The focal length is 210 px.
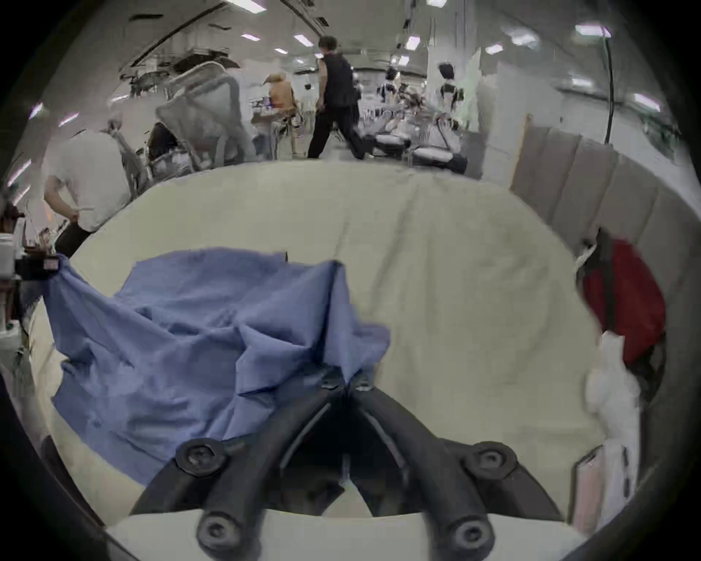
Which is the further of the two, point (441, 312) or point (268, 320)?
point (441, 312)

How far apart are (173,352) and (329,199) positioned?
0.414m

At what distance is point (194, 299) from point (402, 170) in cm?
74.5

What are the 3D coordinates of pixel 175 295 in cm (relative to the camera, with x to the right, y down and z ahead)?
(-21.3, 1.8, 19.5)

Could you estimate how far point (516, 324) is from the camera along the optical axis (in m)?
0.219

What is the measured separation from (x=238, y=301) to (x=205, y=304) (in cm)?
4.2

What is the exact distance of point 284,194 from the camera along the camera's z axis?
1.551 ft

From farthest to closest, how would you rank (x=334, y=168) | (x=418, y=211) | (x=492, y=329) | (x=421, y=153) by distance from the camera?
(x=421, y=153) → (x=334, y=168) → (x=418, y=211) → (x=492, y=329)

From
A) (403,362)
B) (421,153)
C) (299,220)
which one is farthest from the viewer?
(421,153)

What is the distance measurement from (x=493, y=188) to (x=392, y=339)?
0.815m

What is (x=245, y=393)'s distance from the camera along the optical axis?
127mm

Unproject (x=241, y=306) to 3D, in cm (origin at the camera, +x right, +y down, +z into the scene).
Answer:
(-10.9, 2.5, 18.9)

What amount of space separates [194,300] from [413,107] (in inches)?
129.79

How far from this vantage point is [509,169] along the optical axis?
1890 mm

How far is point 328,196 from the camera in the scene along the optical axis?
18.09 inches

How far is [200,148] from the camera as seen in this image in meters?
0.771

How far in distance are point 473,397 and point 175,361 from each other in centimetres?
28.2

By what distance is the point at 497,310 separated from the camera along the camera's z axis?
235 millimetres

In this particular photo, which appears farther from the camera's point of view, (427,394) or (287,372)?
(427,394)

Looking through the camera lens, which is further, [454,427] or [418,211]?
[418,211]

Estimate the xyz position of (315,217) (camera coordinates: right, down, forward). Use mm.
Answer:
(-67, -123, 384)

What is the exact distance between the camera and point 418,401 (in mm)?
164

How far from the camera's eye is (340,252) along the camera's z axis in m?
0.306
